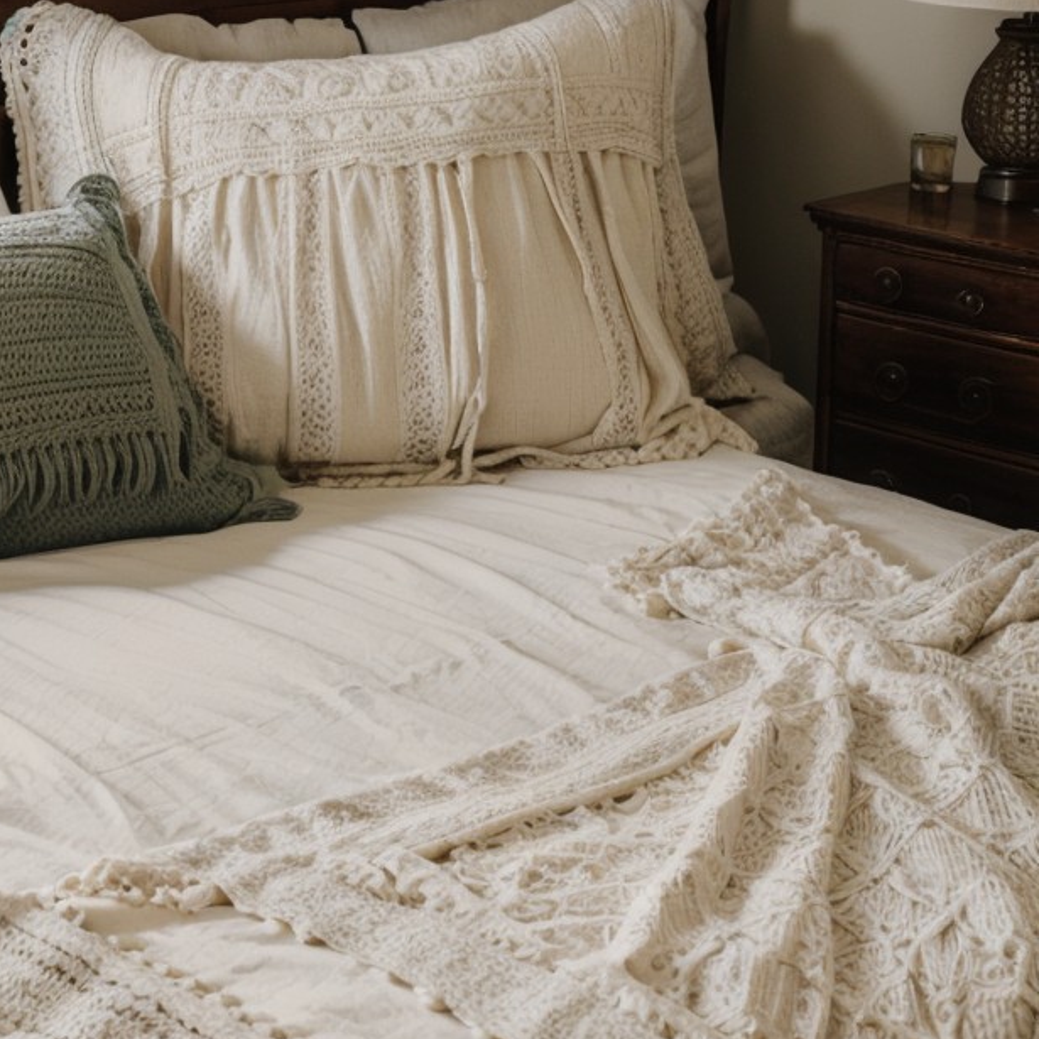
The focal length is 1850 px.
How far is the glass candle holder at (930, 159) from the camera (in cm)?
271.7
